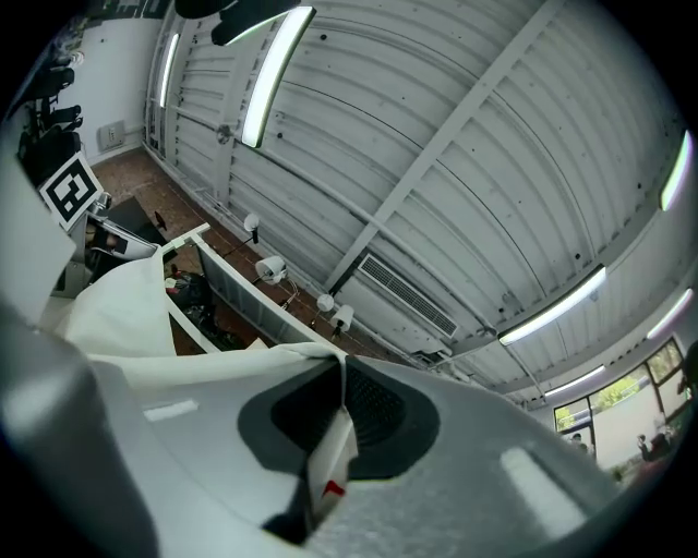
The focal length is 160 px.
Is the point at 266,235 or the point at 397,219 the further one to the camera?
the point at 266,235

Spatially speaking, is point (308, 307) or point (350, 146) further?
point (308, 307)

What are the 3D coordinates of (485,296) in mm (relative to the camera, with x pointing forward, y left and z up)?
(1416, -1469, -229)

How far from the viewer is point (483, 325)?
161.6 centimetres

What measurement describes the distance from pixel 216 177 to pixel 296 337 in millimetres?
2210

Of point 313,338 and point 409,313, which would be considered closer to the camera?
point 313,338

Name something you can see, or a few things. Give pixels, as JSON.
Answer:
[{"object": "small red tag", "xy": [327, 474]}]

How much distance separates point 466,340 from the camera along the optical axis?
5.956 ft

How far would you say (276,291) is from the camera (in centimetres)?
170.9

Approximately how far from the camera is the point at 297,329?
95.7 centimetres

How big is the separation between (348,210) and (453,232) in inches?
37.88

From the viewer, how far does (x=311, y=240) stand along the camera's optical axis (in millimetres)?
1880

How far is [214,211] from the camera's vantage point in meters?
1.68

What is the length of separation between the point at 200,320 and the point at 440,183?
1790 millimetres

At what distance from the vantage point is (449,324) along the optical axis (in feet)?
4.96

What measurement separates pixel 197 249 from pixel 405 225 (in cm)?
173.2

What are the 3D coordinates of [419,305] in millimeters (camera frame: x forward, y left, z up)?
(1494, -708, -294)

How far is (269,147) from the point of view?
135.7 cm
